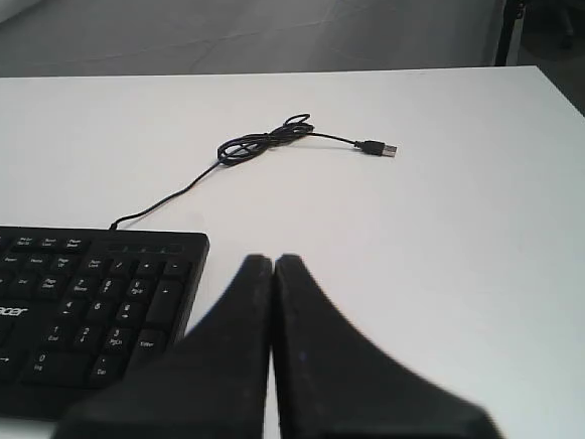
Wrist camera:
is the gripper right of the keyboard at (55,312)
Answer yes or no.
Yes

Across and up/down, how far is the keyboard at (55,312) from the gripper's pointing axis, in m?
left: 0.134 and down: 0.119

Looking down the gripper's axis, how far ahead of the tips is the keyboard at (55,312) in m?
0.171

